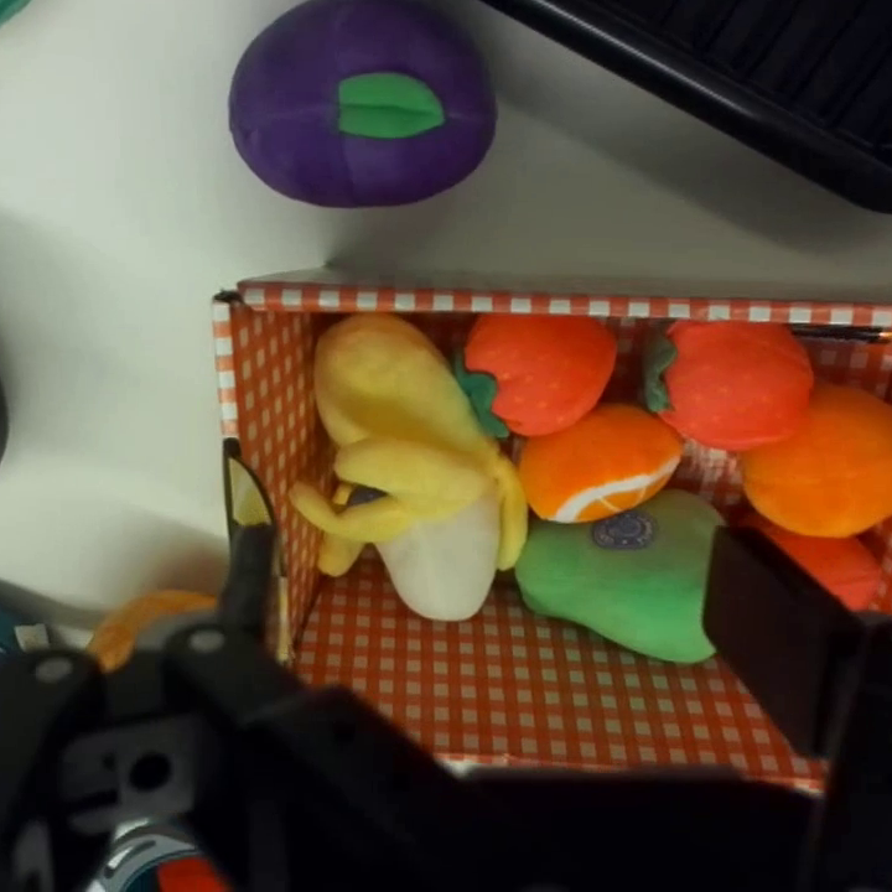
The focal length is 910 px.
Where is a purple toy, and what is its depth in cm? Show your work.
Pixel: (362, 105)
Endpoints: (229, 103), (494, 103)
Span in pixels = 494 − 229 = 265 px
True span ≈ 8.2 cm
Depth = focal length × true span ÷ span in pixels = 910 × 8.2 ÷ 265 = 28.2 cm
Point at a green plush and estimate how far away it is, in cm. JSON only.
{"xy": [623, 575], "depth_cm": 33.5}
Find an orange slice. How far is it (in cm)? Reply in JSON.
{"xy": [599, 460], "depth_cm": 32.1}
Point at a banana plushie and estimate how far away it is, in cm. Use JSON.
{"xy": [419, 460], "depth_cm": 30.8}
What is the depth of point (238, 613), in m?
0.128
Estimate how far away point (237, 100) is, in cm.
28.9
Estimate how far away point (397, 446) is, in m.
0.305
